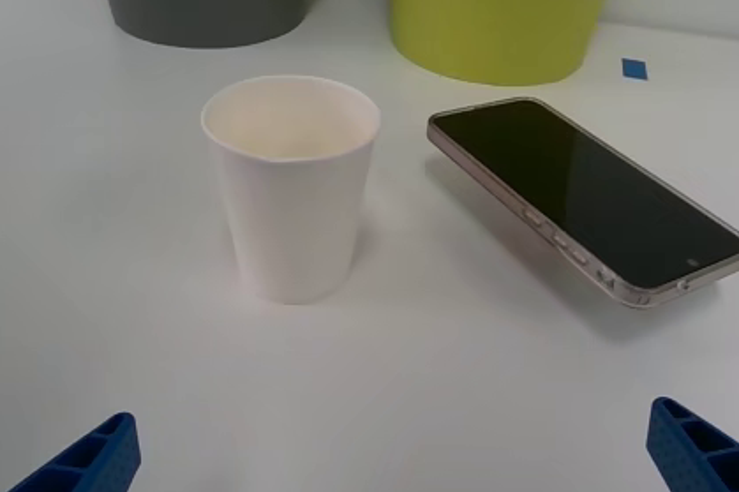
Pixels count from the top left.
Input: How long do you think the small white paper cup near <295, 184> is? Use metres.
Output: 0.101
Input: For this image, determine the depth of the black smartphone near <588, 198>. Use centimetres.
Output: 33.0
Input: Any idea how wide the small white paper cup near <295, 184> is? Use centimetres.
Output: 5.7
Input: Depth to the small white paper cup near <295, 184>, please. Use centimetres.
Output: 26.0
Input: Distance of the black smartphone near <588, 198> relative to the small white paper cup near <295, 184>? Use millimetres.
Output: 147
